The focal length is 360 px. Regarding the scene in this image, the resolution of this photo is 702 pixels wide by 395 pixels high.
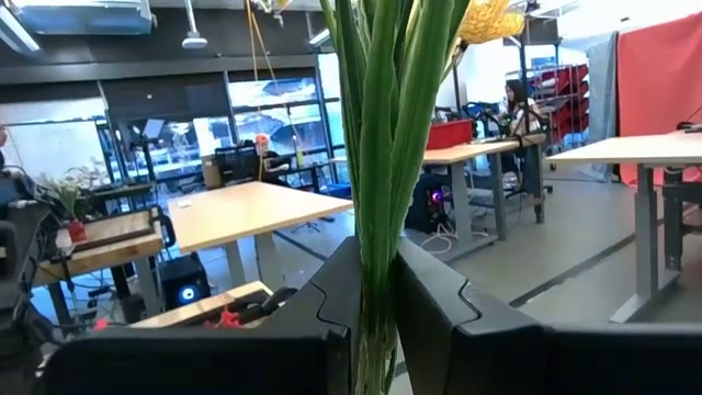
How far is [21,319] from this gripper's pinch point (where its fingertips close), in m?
0.629

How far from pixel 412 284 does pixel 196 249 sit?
1380mm

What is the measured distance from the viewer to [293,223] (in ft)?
4.943

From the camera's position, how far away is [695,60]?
2722 mm

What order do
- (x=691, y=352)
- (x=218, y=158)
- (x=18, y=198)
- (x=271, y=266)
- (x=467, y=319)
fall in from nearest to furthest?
1. (x=691, y=352)
2. (x=467, y=319)
3. (x=18, y=198)
4. (x=271, y=266)
5. (x=218, y=158)

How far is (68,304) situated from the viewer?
2289 millimetres

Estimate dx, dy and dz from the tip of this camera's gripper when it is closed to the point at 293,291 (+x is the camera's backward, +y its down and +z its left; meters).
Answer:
(-0.581, 0.167, 0.117)

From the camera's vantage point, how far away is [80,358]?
0.109 feet

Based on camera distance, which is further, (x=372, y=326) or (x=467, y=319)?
(x=372, y=326)

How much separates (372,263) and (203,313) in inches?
26.96

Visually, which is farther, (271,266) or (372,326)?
(271,266)

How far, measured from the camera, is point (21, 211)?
1.975 feet

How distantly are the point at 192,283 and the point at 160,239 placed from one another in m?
0.646

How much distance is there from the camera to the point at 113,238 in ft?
5.114

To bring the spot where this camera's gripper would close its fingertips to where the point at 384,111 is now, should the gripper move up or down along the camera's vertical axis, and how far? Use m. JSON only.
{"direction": "up", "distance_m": 0.038}

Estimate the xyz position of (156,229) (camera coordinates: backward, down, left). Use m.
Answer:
(-1.616, 0.156, 0.878)

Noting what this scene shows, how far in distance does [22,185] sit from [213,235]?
82.3 centimetres

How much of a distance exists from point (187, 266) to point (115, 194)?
2.782 ft

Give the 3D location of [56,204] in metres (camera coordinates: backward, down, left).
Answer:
(-0.680, 0.017, 0.565)

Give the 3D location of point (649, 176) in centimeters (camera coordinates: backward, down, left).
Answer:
(-176.6, -9.9, -151.7)

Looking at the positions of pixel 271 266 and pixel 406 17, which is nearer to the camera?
pixel 406 17

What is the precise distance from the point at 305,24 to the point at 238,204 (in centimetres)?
346.1

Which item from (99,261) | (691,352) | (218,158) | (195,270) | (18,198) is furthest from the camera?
(218,158)

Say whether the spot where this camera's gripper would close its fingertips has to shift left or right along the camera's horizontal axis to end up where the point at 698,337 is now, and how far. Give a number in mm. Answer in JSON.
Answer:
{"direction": "right", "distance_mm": 25}

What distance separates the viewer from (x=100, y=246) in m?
1.481

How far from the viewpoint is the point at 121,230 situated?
5.552 ft

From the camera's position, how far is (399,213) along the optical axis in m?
0.091
